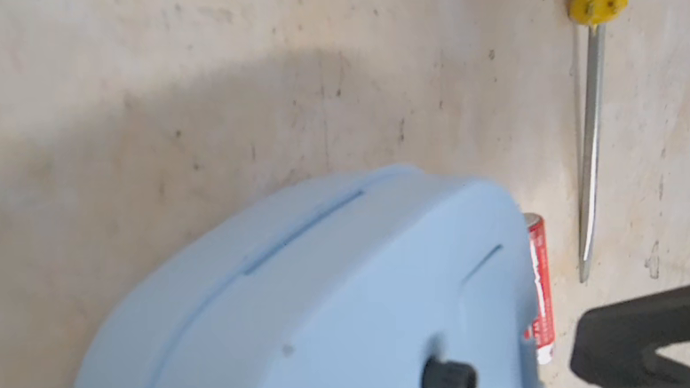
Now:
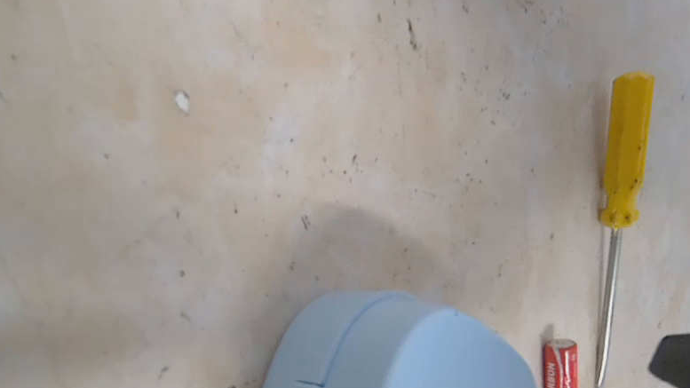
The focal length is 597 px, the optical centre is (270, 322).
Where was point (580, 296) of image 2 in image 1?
[548, 139]
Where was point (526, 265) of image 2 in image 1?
[449, 111]
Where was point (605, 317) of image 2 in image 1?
[588, 162]
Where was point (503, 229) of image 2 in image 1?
[395, 58]
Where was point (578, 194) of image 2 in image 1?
out of view
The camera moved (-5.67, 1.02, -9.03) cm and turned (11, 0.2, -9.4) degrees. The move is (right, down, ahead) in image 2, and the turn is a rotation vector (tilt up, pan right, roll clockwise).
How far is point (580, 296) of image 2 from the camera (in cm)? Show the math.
In image 1: (548, 139)
Lens distortion: small, but non-square pixels can throw off triangulation
Estimated depth ≈ 30.0 cm
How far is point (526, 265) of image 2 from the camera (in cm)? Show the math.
In image 1: (449, 111)
Lens distortion: small, but non-square pixels can throw off triangulation
Estimated depth ≈ 25.4 cm
